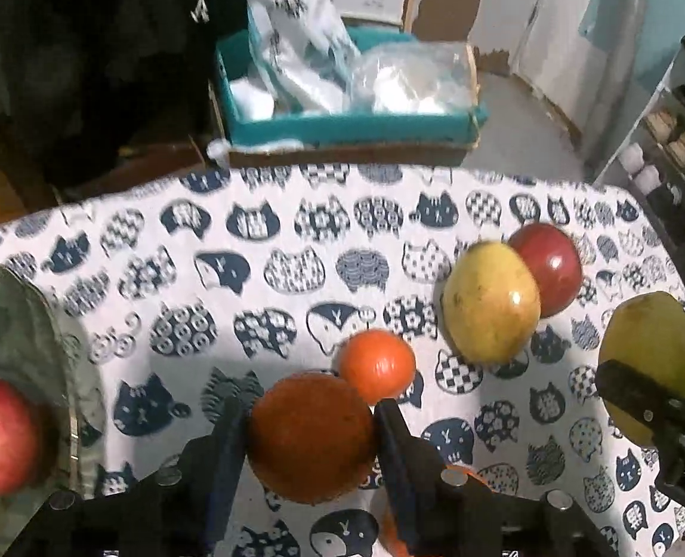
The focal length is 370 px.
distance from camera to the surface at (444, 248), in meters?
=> Roughly 0.29 m.
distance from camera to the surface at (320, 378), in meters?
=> Roughly 0.11 m.
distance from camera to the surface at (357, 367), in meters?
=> Roughly 0.19 m.
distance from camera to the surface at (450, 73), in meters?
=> Roughly 0.43 m.
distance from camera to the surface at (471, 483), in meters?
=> Roughly 0.07 m.
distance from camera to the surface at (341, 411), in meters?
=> Roughly 0.10 m.
